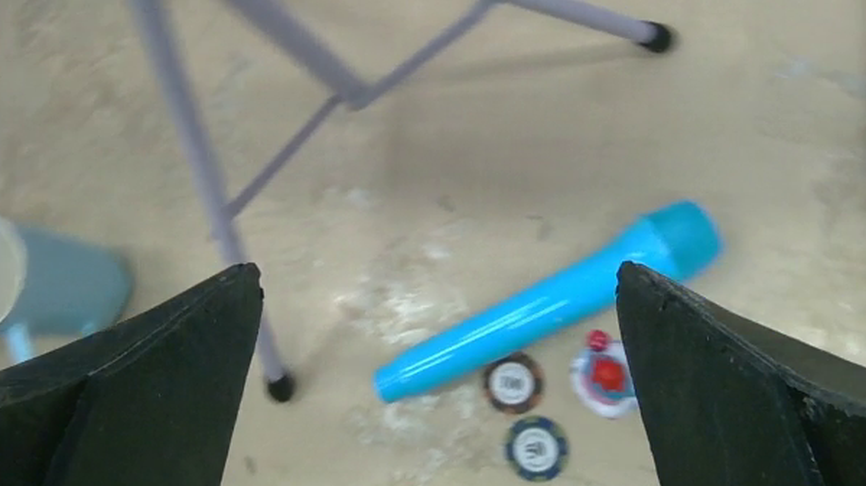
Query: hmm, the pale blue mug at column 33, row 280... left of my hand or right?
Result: left
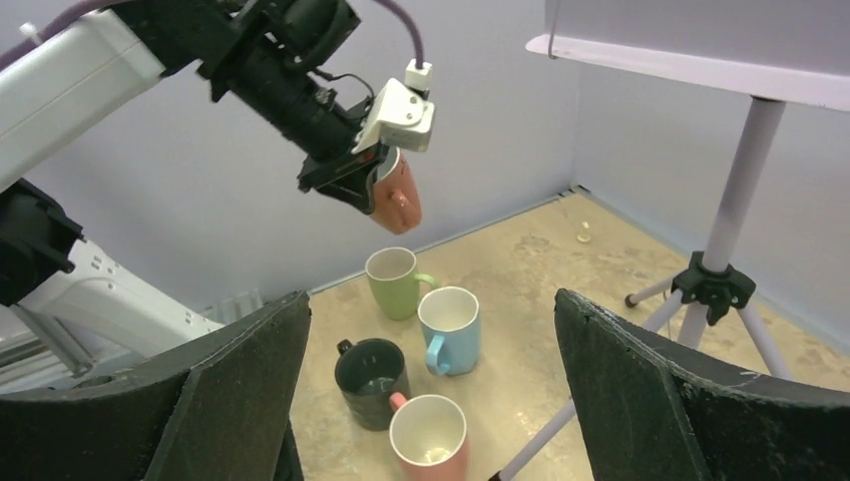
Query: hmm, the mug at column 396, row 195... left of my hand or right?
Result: left
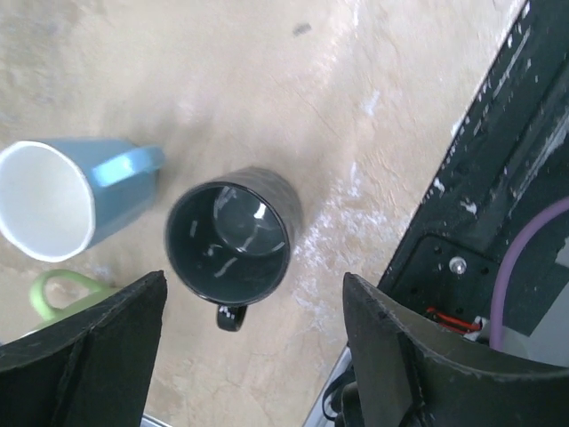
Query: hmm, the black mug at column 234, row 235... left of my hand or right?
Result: left
